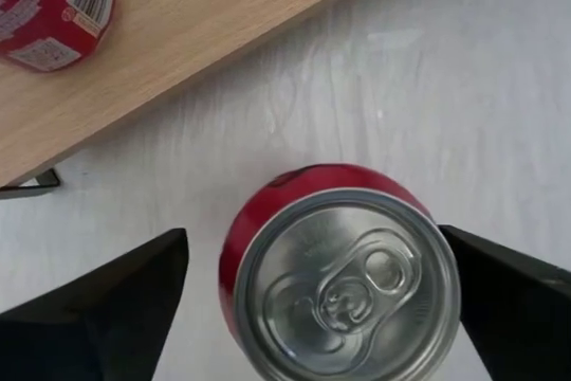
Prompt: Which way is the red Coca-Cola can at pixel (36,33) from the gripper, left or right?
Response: Left.

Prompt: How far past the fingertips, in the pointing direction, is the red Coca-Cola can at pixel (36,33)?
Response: 1.0 inches.

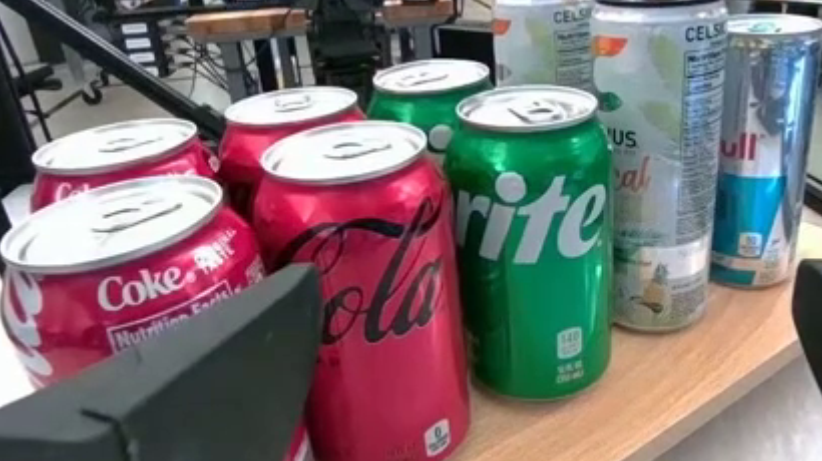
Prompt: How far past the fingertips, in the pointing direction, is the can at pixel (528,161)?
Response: 5.0 inches.

